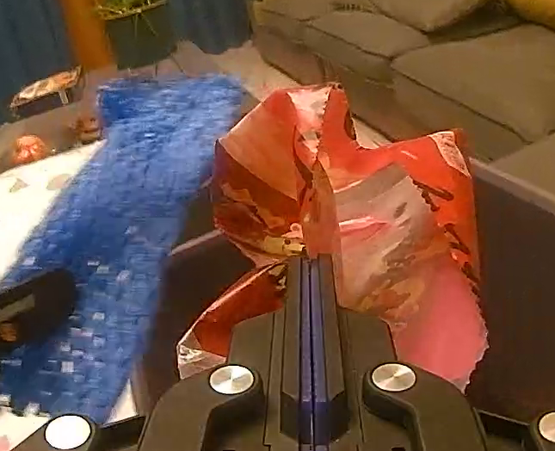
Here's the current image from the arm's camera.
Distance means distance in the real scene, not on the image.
the point at (x=498, y=356) → the point at (x=118, y=359) length: 286 mm.
the point at (x=498, y=356) or the point at (x=118, y=359) in front: The point at (x=118, y=359).
camera depth of the point at (x=83, y=111): 1541 mm.
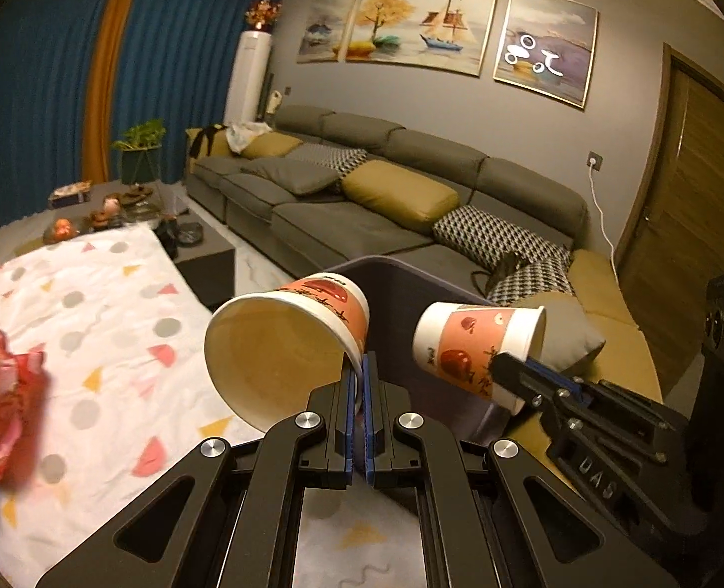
the point at (x=365, y=281) → the point at (x=568, y=163) length: 1652 mm.
the point at (x=292, y=67) or the point at (x=568, y=163) in front: The point at (x=568, y=163).
camera depth of the point at (x=305, y=307): 108 mm.
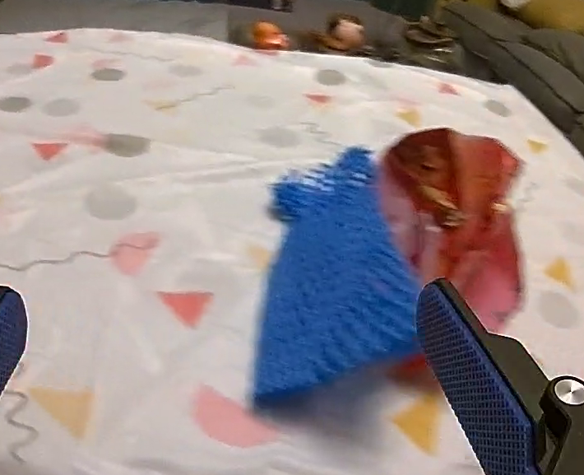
the point at (x=422, y=426) → the point at (x=326, y=473) length: 50 mm.
the point at (x=326, y=473) or the point at (x=376, y=197) in front: The point at (x=326, y=473).
camera depth of the point at (x=422, y=426): 209 mm.
